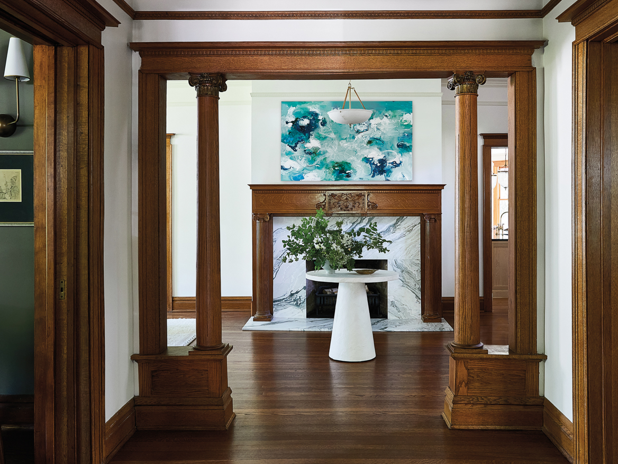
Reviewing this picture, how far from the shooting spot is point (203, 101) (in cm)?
307

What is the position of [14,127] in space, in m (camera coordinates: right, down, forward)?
(-1.90, -0.67, 3.13)

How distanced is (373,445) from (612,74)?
2399 mm

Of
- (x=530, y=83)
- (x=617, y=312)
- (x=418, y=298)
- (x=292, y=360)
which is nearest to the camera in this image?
(x=617, y=312)

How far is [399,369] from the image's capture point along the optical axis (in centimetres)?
414

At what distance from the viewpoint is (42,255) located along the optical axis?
2.44 meters

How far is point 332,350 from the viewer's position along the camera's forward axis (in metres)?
4.52

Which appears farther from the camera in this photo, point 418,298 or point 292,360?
point 418,298

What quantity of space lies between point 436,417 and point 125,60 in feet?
9.91

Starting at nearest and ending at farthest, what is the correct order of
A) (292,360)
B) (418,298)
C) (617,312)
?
(617,312), (292,360), (418,298)

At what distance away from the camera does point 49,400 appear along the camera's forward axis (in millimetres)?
2463

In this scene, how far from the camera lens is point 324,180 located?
6.22 metres

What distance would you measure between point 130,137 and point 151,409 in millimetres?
1723

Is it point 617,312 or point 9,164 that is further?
point 9,164

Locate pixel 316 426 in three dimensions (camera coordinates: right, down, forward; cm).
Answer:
(5, 124, 303)

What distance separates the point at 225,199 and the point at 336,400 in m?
4.07

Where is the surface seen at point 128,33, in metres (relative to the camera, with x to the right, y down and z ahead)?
(-1.12, -1.24, 3.00)

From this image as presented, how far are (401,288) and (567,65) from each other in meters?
4.00

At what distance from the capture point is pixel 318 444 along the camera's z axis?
109 inches

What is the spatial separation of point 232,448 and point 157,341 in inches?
32.3

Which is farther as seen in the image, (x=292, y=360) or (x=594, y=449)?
(x=292, y=360)

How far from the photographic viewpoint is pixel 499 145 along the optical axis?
6573mm

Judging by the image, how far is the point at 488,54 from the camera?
116 inches
